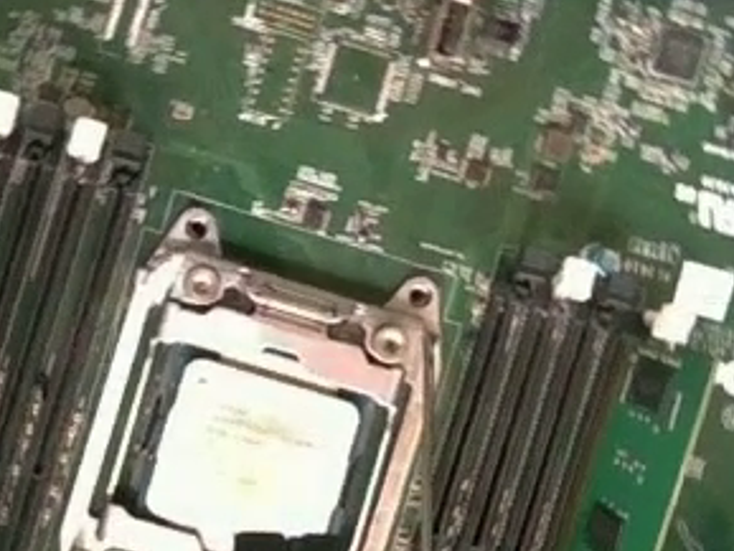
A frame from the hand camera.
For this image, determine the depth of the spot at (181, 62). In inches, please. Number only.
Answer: 9.2
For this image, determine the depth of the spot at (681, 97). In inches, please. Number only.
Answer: 10.0
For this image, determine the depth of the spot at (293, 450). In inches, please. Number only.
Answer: 9.3
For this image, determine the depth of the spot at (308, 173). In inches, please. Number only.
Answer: 9.5
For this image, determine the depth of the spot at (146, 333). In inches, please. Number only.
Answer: 9.3
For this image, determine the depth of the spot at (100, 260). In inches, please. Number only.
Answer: 9.1
